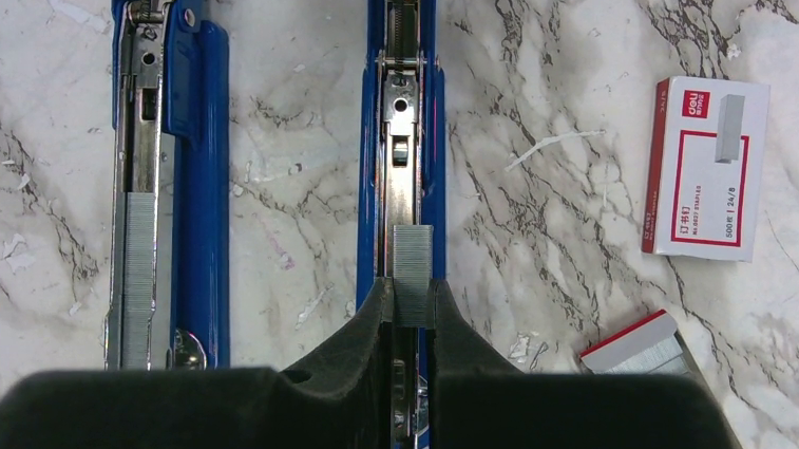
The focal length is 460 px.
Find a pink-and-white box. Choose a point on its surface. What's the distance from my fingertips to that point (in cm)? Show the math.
Where the fingertips would meet: pixel (418, 288), depth ~ 14.9 cm
Pink-and-white box: pixel (709, 126), depth ~ 17.3 cm
Forward = object depth - fingertip depth = 17.3 - 14.9 = 2.4 cm
Right of the fingertips ~ 11.0 cm
Down from the fingertips ~ -5.8 cm
Straight-line distance = sqrt(forward**2 + right**2 + down**2) = sqrt(2.4**2 + 11.0**2 + (-5.8)**2) = 12.7 cm
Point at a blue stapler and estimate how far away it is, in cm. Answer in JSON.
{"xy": [169, 309], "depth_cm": 16.2}
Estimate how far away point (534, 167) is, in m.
0.184
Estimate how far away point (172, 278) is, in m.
0.164
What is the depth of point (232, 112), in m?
0.183
